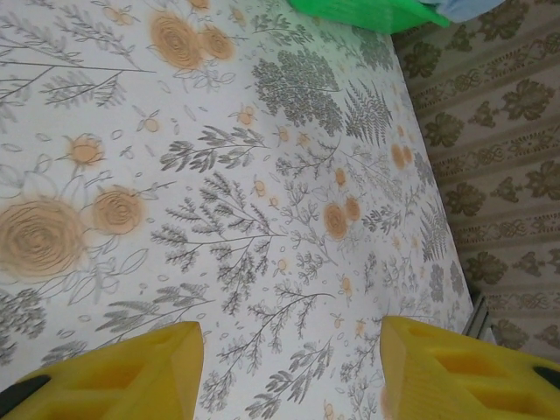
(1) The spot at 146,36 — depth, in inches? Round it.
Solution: It's 9 inches away.
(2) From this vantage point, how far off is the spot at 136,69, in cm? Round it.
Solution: That's 23 centimetres.
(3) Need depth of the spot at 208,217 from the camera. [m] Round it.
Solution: It's 0.25 metres away.
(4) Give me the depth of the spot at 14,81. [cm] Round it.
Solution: 18 centimetres or so.
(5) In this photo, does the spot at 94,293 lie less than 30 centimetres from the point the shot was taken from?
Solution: Yep
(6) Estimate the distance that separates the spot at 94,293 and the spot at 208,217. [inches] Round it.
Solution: Best guess: 4 inches.
